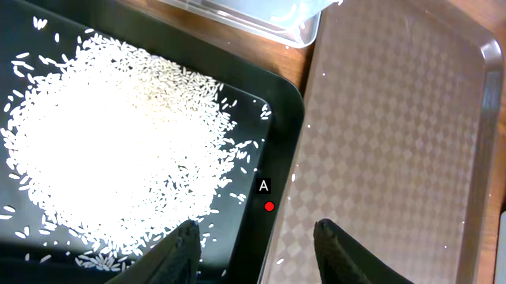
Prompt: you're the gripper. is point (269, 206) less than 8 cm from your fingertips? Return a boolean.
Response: false

